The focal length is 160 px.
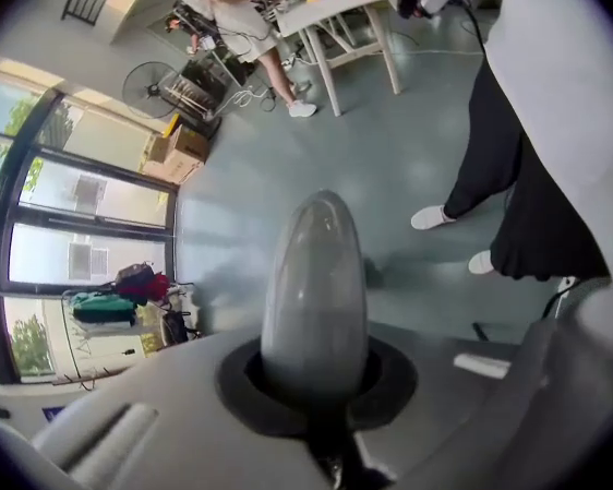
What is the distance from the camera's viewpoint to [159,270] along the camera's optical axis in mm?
1849

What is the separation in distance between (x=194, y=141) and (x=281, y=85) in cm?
151.7

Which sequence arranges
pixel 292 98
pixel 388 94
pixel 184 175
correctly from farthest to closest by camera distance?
pixel 184 175
pixel 292 98
pixel 388 94

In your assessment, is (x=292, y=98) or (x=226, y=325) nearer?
(x=292, y=98)

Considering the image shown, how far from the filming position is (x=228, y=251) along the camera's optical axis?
58.04 inches

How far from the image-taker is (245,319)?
134.7cm

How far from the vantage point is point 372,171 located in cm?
91.6

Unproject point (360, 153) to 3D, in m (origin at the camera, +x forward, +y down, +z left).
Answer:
(0.951, -0.590, -0.353)

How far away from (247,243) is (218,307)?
78.1 centimetres

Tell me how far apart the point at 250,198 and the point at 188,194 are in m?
1.370

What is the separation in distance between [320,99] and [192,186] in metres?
1.959

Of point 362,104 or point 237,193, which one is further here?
point 237,193

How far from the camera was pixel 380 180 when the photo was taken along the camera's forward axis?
2.938ft

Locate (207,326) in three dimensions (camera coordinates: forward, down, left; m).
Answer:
(1.637, 0.956, 1.123)

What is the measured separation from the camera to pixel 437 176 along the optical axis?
740 mm

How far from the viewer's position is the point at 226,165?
159.3 cm

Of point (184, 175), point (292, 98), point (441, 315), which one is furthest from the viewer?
point (184, 175)

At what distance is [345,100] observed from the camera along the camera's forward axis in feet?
3.282

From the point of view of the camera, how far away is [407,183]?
82.3cm

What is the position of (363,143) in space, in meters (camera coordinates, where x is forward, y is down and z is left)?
(0.940, -0.662, -0.379)

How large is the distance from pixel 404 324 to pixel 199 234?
213.0 cm

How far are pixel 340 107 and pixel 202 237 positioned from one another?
1890 millimetres

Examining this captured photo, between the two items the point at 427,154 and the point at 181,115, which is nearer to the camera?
the point at 427,154
